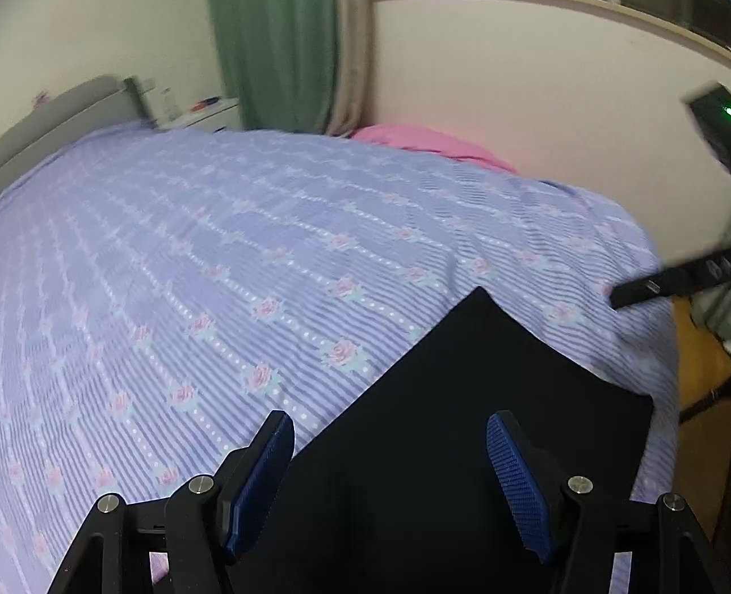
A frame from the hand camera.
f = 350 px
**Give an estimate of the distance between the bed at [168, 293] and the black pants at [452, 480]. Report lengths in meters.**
Approximately 0.299 meters.

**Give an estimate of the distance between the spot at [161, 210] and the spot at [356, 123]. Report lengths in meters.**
Approximately 1.106 meters.

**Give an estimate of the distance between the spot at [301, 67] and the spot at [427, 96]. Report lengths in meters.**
Approximately 0.562 meters.

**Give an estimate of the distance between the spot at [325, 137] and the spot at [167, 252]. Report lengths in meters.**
Approximately 0.383 meters.

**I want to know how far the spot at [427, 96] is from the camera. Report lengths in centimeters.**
About 120.3 centimeters.

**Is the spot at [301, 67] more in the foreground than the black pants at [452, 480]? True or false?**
false

